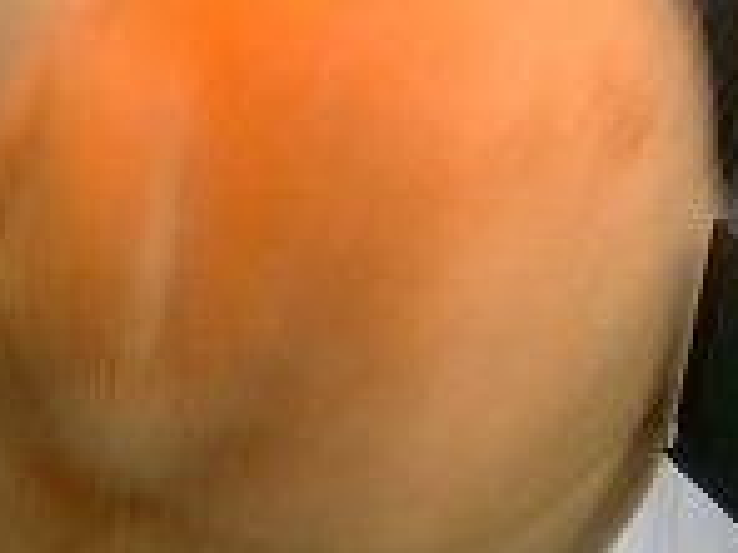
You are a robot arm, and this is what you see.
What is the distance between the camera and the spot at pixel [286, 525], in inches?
The spot at pixel [286, 525] sits about 3.5 inches away.
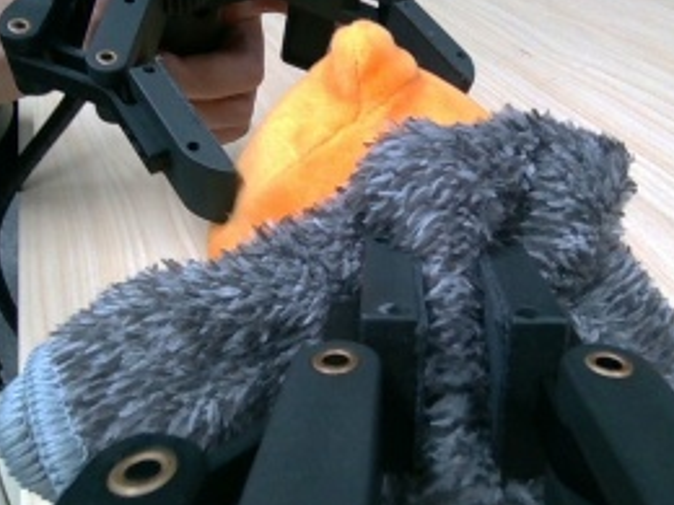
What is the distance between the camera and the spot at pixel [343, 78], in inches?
The spot at pixel [343, 78] sits about 4.4 inches away.
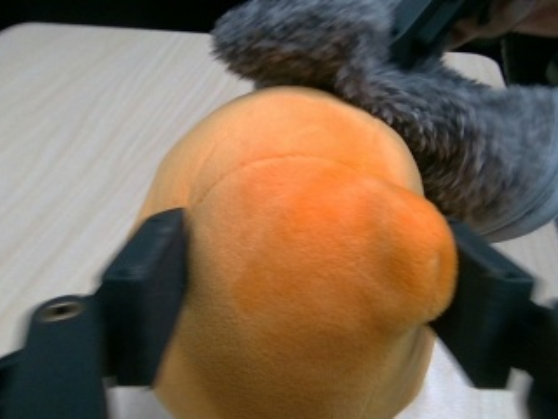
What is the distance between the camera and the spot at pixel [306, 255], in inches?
The spot at pixel [306, 255] sits about 3.0 inches away.
